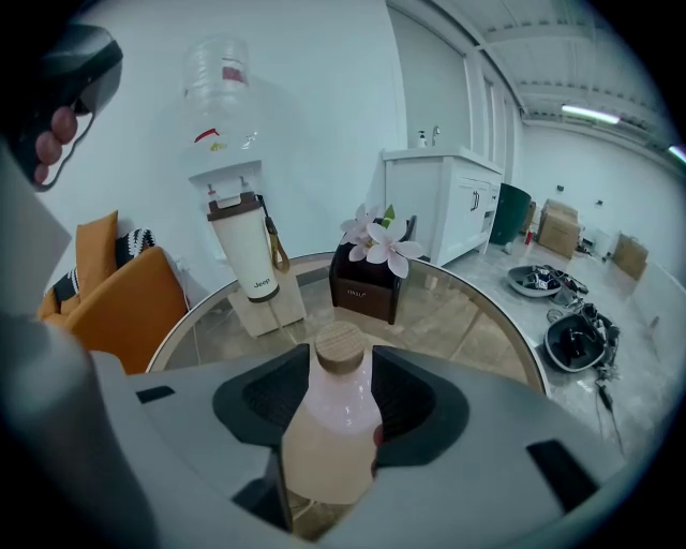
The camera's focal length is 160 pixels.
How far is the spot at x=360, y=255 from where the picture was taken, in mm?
It's roughly 221 millimetres from the lens.
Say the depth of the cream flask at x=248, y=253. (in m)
That's 0.235 metres.
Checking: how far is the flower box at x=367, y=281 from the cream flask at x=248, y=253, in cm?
Best guess: 18.9 centimetres.
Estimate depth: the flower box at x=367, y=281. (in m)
Somewhere near 0.217 metres.
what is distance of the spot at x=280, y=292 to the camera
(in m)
About 0.316 metres.
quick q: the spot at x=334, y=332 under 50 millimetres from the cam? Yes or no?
No
